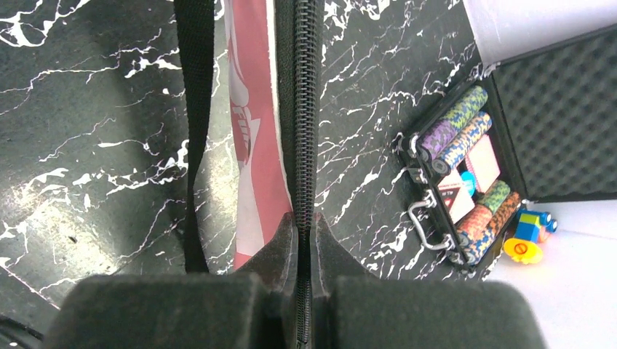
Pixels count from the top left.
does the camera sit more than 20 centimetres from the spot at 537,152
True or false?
true
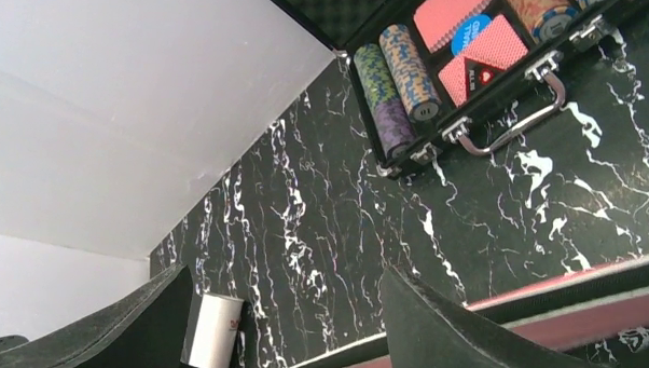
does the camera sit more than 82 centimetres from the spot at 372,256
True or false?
false
